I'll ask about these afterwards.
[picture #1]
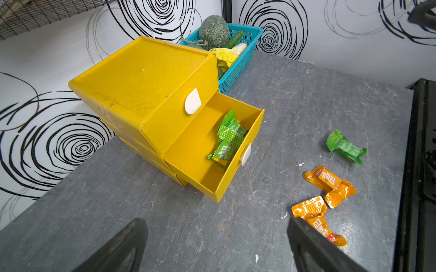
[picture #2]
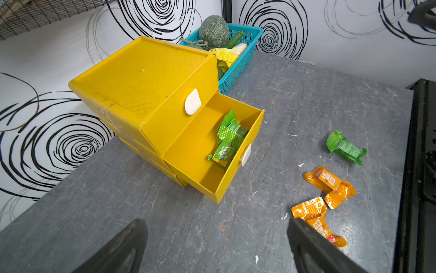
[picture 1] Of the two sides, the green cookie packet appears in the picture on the right.
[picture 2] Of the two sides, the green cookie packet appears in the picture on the right.
